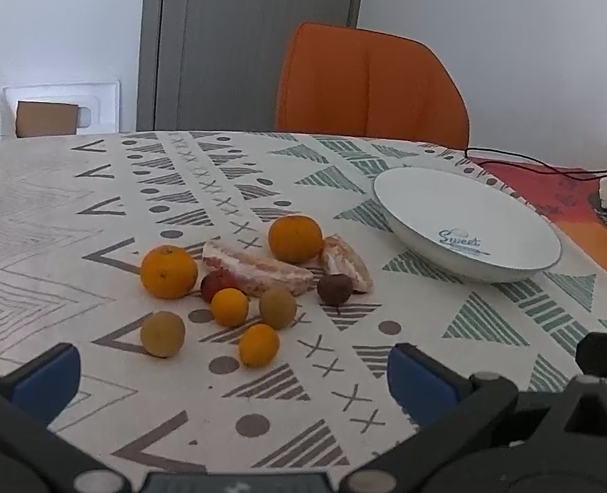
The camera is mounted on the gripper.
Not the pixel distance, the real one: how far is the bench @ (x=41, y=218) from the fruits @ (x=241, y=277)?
~188 millimeters
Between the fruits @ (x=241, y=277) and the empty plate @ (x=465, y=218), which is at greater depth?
the empty plate
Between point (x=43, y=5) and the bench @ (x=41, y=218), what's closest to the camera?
the bench @ (x=41, y=218)
